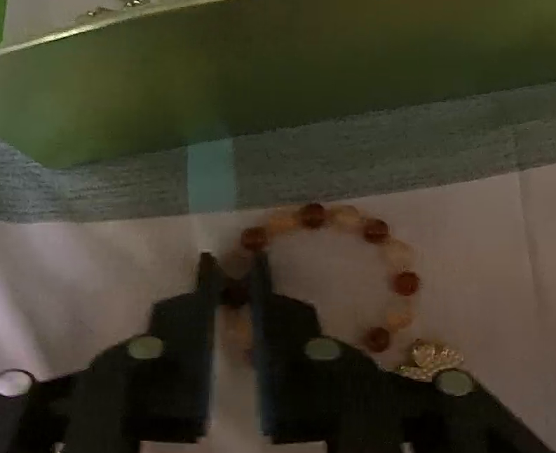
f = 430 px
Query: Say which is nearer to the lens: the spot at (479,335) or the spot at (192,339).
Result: The closer one is the spot at (192,339).
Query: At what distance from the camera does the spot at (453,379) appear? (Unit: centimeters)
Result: 7.6 centimetres or so.
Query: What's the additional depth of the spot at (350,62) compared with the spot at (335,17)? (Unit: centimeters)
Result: About 2.1 centimetres.
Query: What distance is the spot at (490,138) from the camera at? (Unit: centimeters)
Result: Its depth is about 14.0 centimetres.
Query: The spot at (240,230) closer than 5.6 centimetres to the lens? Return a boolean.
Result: False
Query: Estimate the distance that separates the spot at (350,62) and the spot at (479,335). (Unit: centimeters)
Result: It comes to 9.6 centimetres.
